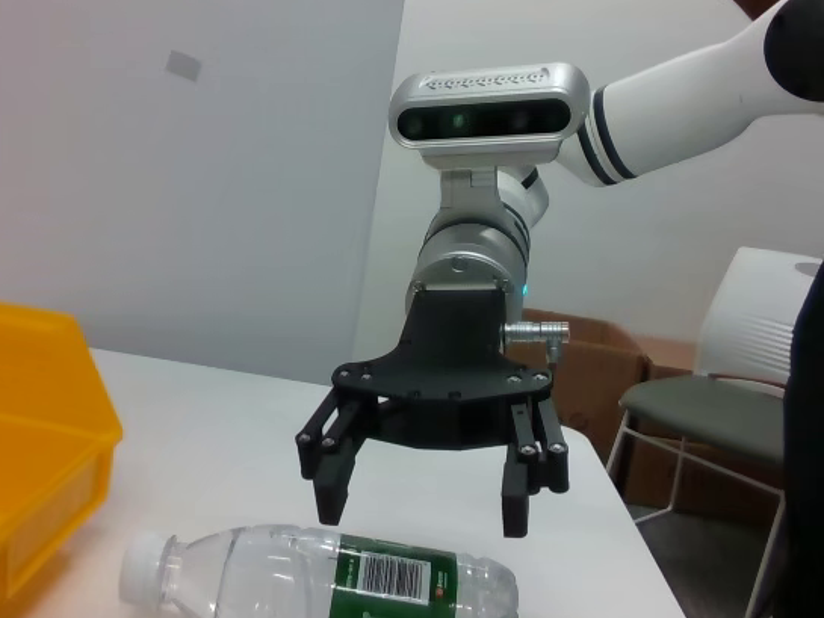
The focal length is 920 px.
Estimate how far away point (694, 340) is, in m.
2.794
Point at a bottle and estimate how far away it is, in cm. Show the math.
Position in the image: (260, 585)
Endpoints: (120, 586), (516, 586)
Size in the image = 516 - 120 = 396 px
True size ≈ 17.8 cm
Depth = focal length * true size / size in the image = 920 * 17.8 / 396 = 41.4 cm
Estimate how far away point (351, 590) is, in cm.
40.1
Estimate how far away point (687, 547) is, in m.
2.332
